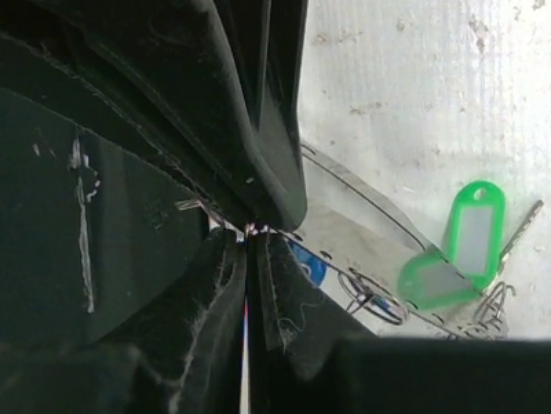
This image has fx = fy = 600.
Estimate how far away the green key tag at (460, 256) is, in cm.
26.8
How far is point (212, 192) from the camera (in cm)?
13.1
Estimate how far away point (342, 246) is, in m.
0.28
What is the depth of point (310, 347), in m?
0.08
